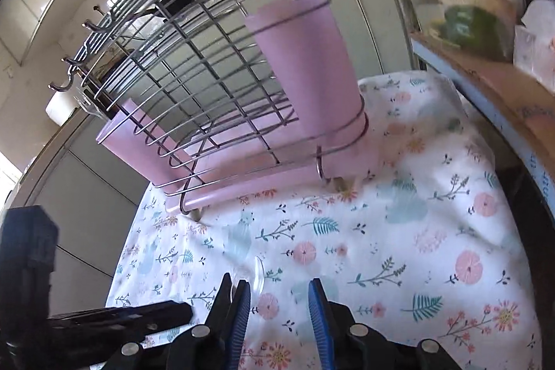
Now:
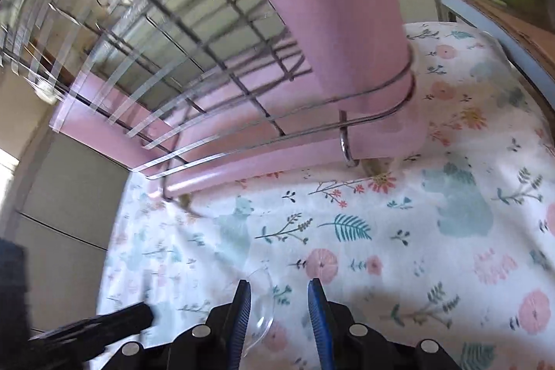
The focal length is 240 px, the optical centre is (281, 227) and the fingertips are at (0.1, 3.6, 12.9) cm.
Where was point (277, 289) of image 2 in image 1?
[271, 272]
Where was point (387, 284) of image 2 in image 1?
[351, 260]
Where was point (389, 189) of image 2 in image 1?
[352, 199]
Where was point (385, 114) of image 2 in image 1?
[347, 146]
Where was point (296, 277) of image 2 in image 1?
[285, 262]
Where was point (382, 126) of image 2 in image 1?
[344, 154]
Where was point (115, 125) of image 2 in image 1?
[153, 145]
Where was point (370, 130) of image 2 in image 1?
[337, 157]
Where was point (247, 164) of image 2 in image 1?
[251, 184]
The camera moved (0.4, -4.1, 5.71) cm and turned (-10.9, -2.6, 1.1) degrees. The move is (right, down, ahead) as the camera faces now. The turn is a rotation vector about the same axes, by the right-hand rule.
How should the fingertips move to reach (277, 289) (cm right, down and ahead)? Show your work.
In image 1: (271, 272)
Lens distortion: small
With the camera's turn undone = (271, 272) rotated by (10.9, 2.6, -1.1) degrees = (282, 226)
Shift in y = 226 - 289 = -63 px
Pixels from centre = 226 - 227 = -1 px
Depth = (focal length * move down - pixels from centre * move ahead) / shift = (240 * (-4.1) - (-1) * 5.71) / (-63) = (-984 - (-5.71)) / (-63) = -978.29 / (-63) = 15.5 cm
Right of the camera = (x - centre x) * depth / focal length = (277 - 281) * 15.5 / 240 = -0.3 cm
Down from the camera = (y - centre y) * depth / focal length = (289 - 227) * 15.5 / 240 = 4.0 cm
From the fingertips = (right, down, depth) - fingertips = (-0.3, 4.0, 15.5) - (0.1, 3.6, 12.9) = (-0.4, 0.4, 2.6) cm
Is that point where the fingertips would close? no
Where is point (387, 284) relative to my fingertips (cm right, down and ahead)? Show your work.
In image 1: (351, 260)
Lens distortion: noticeable, but triangulation still works here
With the camera's turn undone = (351, 260) rotated by (10.9, 2.6, -1.1) degrees = (363, 213)
Shift in y = 213 - 284 = -71 px
Pixels from centre = 213 - 227 = -14 px
Depth = (focal length * move down - pixels from centre * move ahead) / shift = (240 * (-4.1) - (-14) * 5.71) / (-71) = (-984 - (-79.94)) / (-71) = -904.06 / (-71) = 12.7 cm
Right of the camera ≈ 6.2 cm
Down from the camera ≈ 3.3 cm
From the fingertips = (right, down, depth) - fingertips = (6.2, 3.3, 12.7) - (0.1, 3.6, 12.9) = (6.1, -0.3, -0.2) cm
Is that point where the fingertips would close? no
